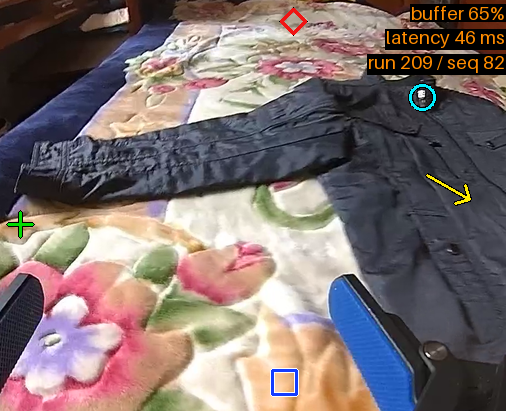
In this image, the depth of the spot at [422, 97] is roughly 59.1 cm.
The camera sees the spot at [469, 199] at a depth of 34.1 cm.
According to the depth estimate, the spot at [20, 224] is 28.4 cm from the camera.
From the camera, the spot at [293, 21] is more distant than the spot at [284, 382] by 112.7 cm.
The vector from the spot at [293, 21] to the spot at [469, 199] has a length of 124.9 cm.
